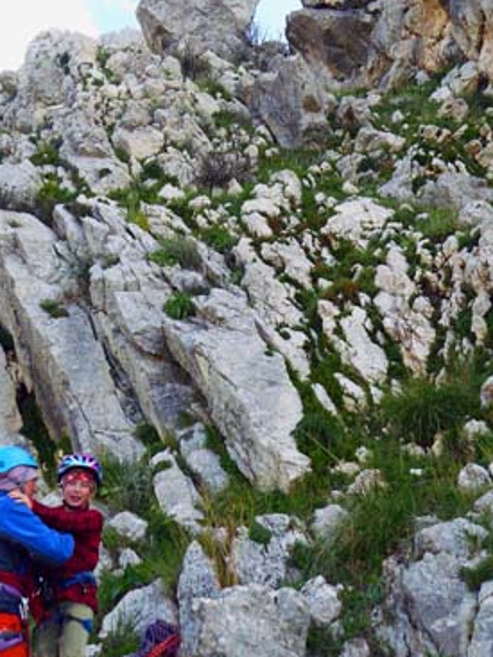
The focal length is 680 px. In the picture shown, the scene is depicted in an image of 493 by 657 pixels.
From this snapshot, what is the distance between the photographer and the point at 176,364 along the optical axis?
10.0 meters

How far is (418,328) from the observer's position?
988cm

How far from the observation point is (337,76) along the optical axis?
821 inches

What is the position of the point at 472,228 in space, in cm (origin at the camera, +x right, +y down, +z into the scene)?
(361, -160, 1086)

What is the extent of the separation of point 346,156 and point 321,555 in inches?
439

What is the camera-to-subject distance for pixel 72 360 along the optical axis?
34.3 ft

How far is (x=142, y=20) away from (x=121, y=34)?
111 centimetres

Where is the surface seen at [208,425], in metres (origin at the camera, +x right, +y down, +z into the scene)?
(-0.50, 1.29, 9.06)

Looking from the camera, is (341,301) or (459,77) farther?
(459,77)

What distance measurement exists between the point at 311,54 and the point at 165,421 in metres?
16.0

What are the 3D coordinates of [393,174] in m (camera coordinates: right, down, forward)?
(3.05, -3.18, 14.16)

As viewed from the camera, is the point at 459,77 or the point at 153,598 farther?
the point at 459,77

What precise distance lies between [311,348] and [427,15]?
12.6m

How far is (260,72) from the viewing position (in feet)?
64.0

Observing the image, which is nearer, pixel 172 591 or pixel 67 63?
pixel 172 591

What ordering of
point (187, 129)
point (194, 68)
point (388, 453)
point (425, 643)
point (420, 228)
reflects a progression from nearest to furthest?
1. point (425, 643)
2. point (388, 453)
3. point (420, 228)
4. point (187, 129)
5. point (194, 68)

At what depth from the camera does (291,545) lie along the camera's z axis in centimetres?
629

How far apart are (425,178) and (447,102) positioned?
3262 mm

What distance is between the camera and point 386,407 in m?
8.52

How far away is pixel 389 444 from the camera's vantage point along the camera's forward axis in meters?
7.87

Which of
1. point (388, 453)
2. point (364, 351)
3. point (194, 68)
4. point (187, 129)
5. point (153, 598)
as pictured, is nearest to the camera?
point (153, 598)

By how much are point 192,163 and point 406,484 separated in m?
10.00

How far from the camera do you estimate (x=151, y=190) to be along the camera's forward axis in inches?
546
